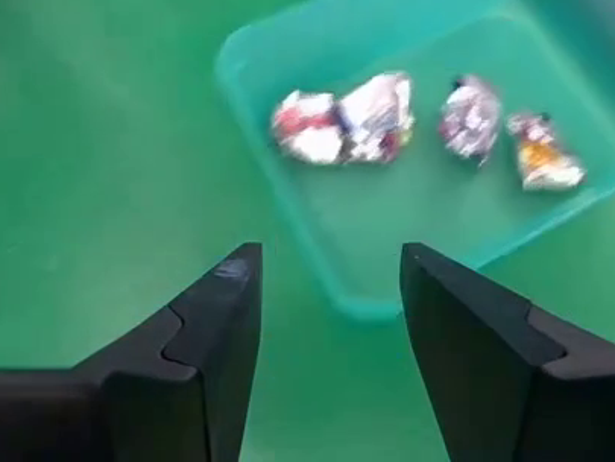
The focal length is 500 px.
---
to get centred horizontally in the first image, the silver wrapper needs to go left.
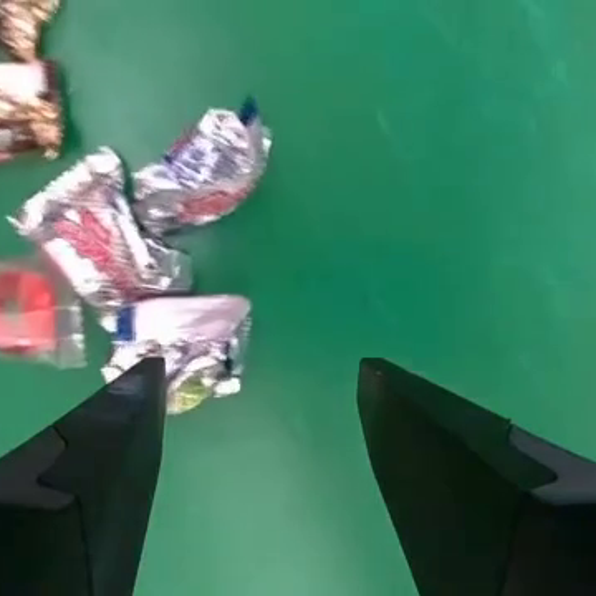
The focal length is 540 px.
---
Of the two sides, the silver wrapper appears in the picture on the left.
